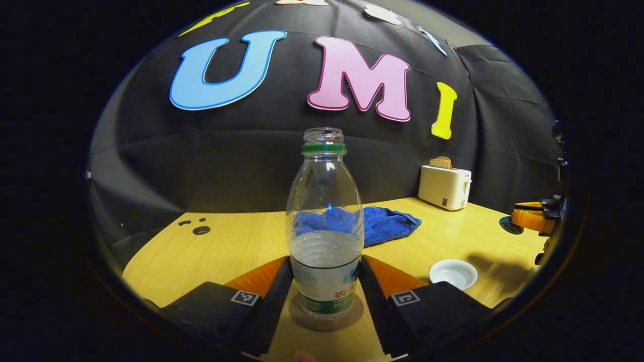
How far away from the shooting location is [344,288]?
0.11 meters

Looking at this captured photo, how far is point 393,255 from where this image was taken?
0.891ft

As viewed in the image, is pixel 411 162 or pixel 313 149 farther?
pixel 411 162

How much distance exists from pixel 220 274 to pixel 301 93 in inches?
18.72

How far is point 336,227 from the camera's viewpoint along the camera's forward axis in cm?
9.7

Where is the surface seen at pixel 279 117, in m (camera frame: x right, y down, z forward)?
(-0.105, -0.185, 0.352)

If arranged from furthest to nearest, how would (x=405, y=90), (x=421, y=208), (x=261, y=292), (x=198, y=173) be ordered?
(x=421, y=208), (x=405, y=90), (x=198, y=173), (x=261, y=292)

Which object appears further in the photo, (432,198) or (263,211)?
(432,198)

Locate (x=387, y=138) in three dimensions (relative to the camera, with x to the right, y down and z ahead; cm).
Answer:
(20.7, -16.4, 46.2)

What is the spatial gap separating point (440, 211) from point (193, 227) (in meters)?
0.81

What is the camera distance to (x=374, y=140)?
0.45m

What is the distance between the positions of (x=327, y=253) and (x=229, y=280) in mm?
223

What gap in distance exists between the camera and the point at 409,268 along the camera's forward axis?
0.729 ft

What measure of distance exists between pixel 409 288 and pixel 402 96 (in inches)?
22.44

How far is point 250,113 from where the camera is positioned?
1.072 ft

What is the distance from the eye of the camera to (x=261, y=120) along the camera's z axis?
0.34 metres

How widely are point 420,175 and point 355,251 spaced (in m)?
0.62

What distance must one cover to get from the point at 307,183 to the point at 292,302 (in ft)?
0.66

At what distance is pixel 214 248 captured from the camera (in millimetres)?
267

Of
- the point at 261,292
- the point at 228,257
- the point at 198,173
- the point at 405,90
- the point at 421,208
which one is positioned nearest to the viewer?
the point at 261,292

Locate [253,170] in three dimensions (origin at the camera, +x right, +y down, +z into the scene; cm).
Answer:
(-18.0, -4.1, 39.3)

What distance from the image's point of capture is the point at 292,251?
0.351 ft

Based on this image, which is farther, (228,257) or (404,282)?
(228,257)
